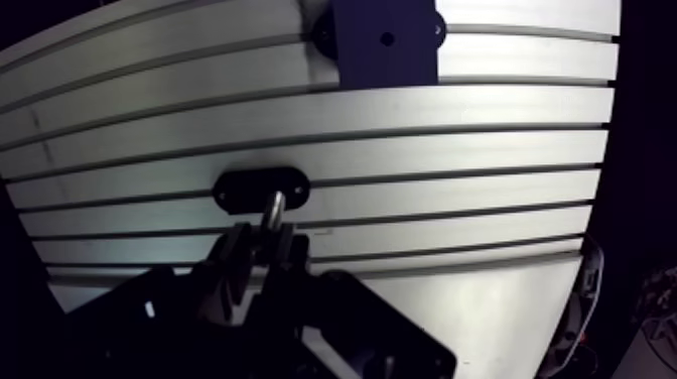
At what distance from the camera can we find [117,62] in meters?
0.33

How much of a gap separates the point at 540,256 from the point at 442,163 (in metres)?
0.20

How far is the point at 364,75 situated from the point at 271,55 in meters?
0.11

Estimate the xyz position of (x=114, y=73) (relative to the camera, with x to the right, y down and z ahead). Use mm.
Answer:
(-233, -134, 344)

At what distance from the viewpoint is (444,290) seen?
1.523 feet

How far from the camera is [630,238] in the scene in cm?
154.8

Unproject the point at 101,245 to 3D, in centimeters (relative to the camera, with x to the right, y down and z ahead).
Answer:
(-31.9, 6.2, 45.6)

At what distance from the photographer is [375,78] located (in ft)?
0.90

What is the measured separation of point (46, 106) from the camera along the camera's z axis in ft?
1.16

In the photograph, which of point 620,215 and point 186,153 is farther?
point 620,215

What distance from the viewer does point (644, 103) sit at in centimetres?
120.7

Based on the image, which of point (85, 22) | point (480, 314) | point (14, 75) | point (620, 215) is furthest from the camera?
point (620, 215)

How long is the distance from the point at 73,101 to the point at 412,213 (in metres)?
0.41

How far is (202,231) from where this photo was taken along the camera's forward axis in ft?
1.45

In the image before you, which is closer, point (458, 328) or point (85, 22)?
point (85, 22)

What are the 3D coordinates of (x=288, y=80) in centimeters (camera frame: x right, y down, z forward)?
(-4.3, -11.1, 34.5)

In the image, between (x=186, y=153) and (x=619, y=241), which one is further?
(x=619, y=241)

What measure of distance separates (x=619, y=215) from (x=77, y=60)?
2016 mm

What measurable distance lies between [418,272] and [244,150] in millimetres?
248

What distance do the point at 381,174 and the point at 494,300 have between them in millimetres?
243

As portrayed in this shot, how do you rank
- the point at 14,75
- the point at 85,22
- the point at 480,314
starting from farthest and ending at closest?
the point at 480,314 > the point at 14,75 > the point at 85,22

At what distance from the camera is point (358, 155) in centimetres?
38.4

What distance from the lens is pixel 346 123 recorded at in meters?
0.37
